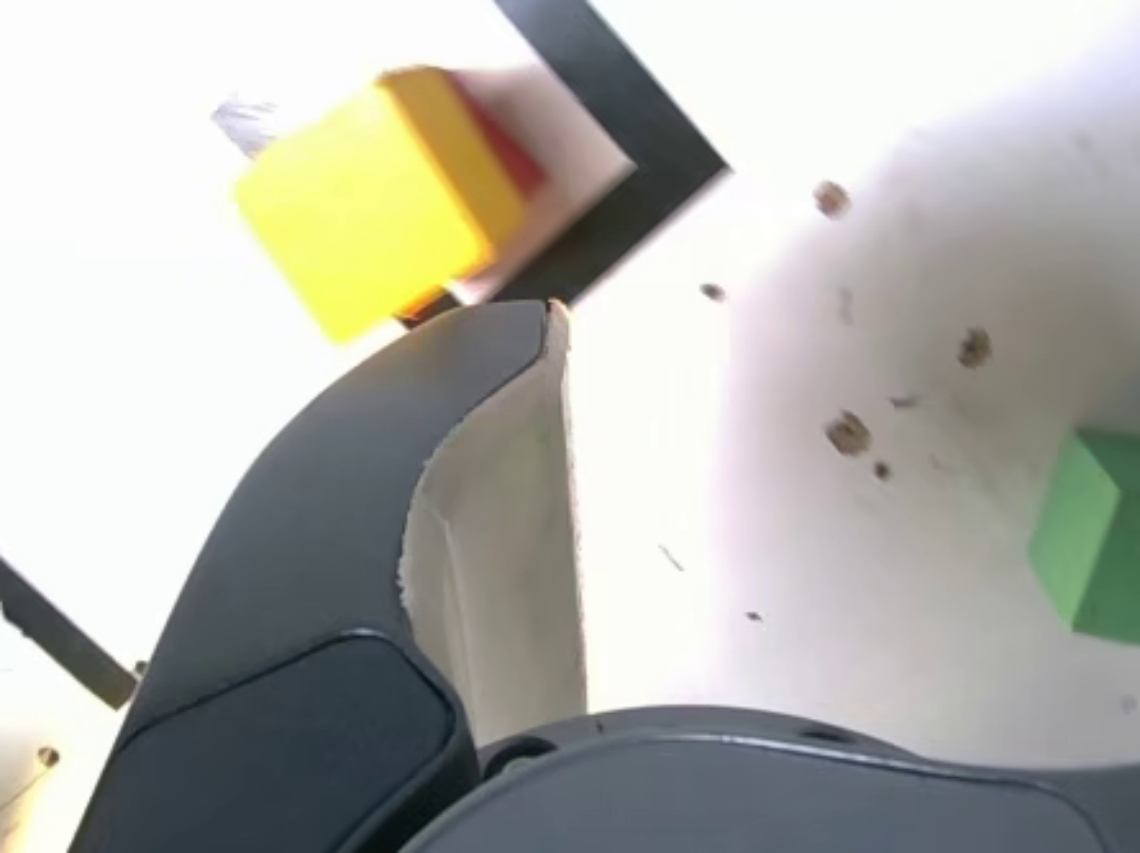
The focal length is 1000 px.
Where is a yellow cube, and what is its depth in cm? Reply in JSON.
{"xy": [388, 201], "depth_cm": 19.0}
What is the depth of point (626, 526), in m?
0.300
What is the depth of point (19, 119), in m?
0.283
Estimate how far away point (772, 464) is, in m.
0.285
